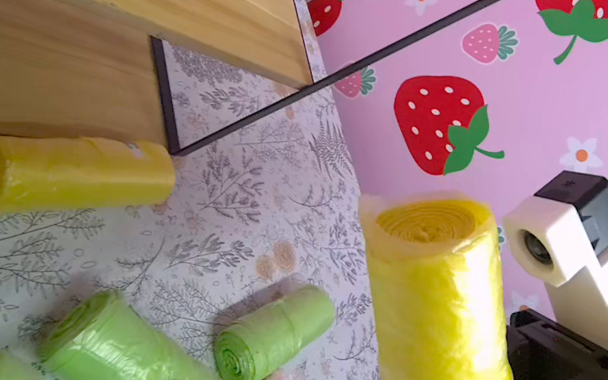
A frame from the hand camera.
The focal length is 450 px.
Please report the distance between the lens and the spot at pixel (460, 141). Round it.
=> Looking through the camera, the spot at pixel (460, 141) is about 72 cm away.
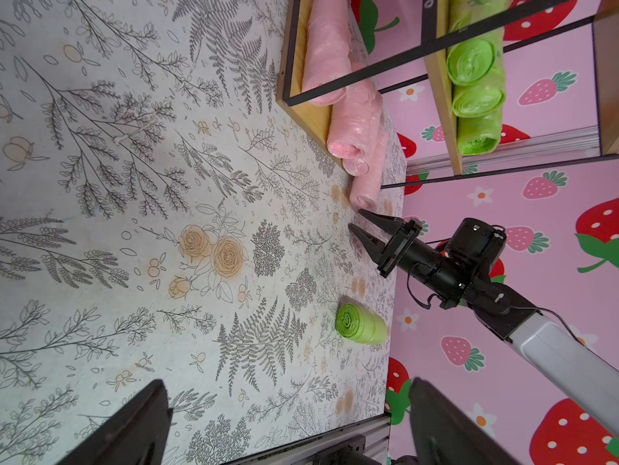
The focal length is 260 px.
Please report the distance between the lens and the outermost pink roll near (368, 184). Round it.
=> Looking through the camera, the outermost pink roll near (368, 184) is about 46 cm away.
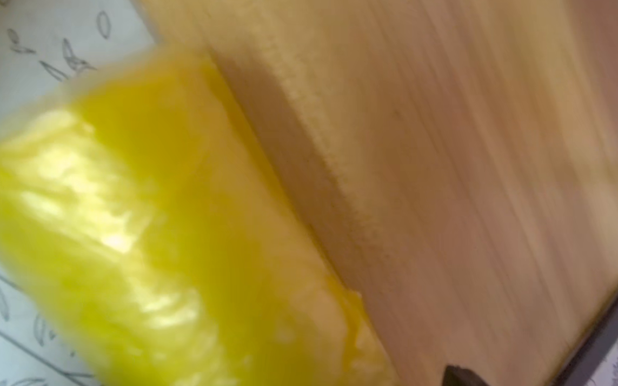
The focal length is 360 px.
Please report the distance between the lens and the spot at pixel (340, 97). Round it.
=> Looking through the camera, the spot at pixel (340, 97) is about 11 cm away.
